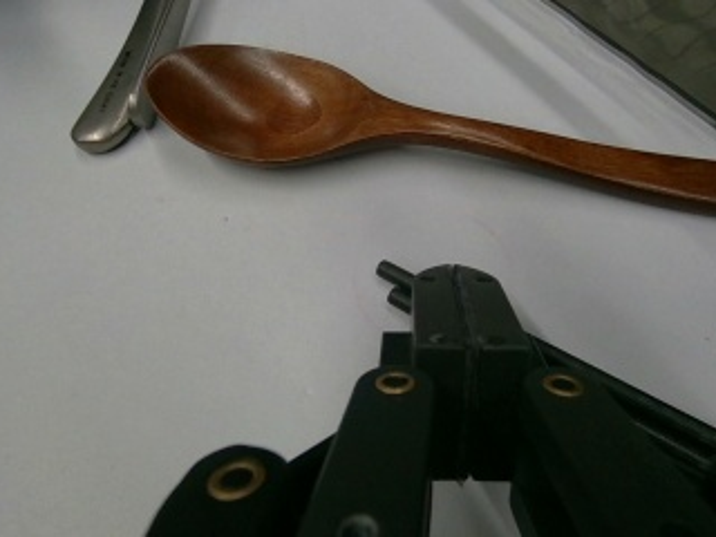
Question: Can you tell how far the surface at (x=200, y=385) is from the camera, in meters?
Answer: around 0.115m

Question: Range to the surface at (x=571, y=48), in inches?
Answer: around 5.8in

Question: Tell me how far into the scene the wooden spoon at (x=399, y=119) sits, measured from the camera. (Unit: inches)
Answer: around 5.1in

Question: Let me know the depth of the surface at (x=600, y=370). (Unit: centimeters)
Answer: around 10.0cm

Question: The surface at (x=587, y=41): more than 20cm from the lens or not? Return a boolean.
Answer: false

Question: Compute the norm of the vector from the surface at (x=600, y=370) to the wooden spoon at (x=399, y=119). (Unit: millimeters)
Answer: around 79mm

